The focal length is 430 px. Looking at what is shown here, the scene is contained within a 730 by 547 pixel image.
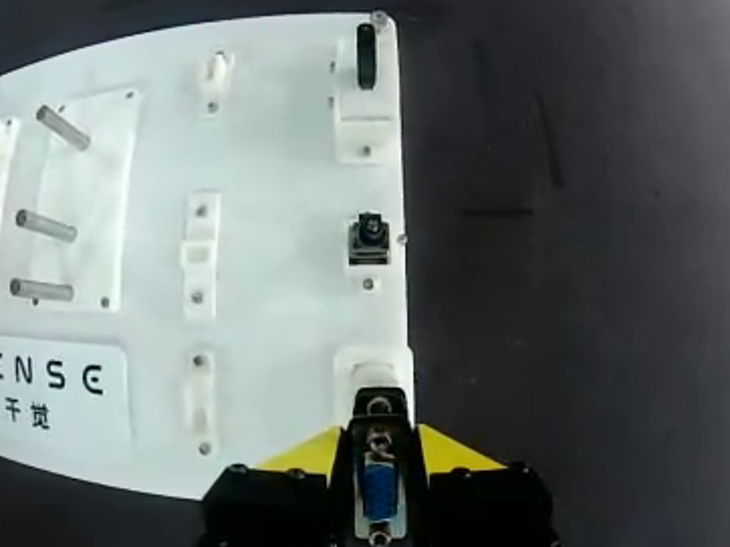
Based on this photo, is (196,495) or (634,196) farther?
(634,196)

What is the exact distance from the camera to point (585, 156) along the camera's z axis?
0.690ft

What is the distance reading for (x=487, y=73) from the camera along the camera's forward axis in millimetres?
214

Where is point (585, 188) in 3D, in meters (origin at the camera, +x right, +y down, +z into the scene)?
(0.120, -0.047, 0.208)

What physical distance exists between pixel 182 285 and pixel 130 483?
108 mm

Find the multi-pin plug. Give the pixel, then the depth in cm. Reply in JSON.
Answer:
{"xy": [378, 503], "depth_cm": 9.8}

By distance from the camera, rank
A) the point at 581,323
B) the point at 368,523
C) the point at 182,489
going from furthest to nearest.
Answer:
the point at 581,323 > the point at 182,489 > the point at 368,523

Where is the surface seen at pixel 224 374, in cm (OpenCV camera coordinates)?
(-6.4, 4.6, 18.5)

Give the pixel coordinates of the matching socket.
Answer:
(372, 378)

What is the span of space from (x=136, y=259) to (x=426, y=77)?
176 mm

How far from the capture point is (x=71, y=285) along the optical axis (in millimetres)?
180

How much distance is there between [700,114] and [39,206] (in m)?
0.427

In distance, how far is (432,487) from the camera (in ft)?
0.257

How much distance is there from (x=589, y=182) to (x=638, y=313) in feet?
0.258

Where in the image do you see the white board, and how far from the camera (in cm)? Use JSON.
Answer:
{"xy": [283, 210], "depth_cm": 19.3}

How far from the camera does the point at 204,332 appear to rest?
0.611ft

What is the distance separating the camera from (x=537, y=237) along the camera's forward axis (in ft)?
0.670

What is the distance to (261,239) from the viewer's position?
0.629ft

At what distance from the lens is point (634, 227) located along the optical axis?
0.207 metres

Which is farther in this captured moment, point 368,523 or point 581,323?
point 581,323
